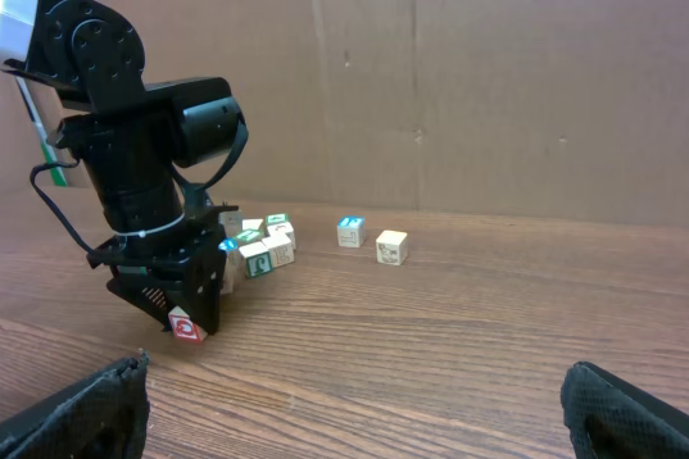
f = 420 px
Right now, the white cube located at (391, 241) is 0.40 meters from the gripper tips.
The horizontal offset in the image from the tool tip to the spoon-marked cube located at (255, 254) is 0.13 meters to the left.
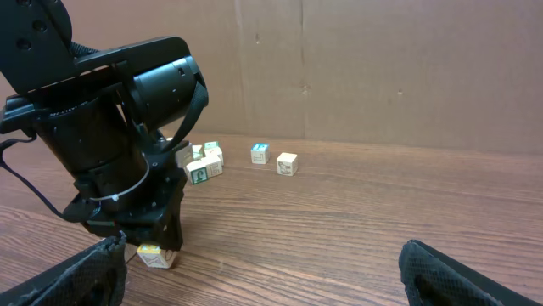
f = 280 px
Right now, the small cube located at (287, 160) is 0.40 meters from the gripper tips.
The horizontal offset in the image from the tool tip to the spoon-marked cube located at (157, 257) is 0.13 meters to the left.
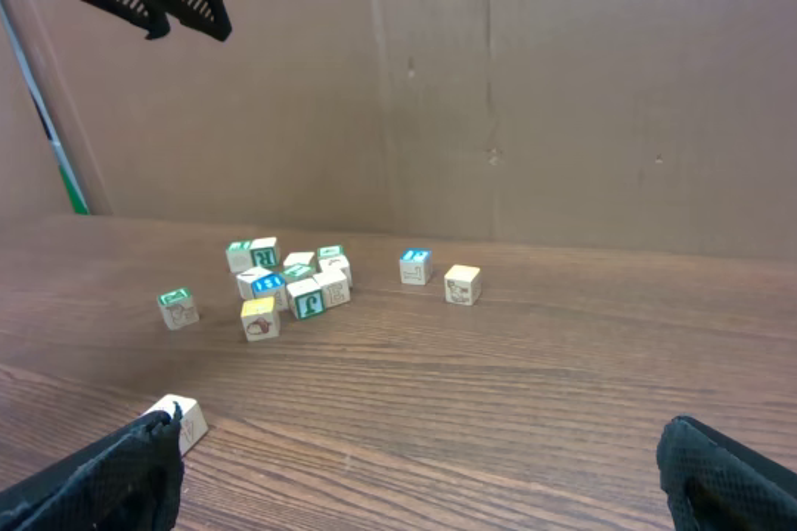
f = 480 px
Right now, the spoon-marked cube located at (260, 310) is 0.40 meters from the gripper tips.
The horizontal offset in the image from the tool tip to the white cube located at (194, 427) is 0.17 meters to the left.
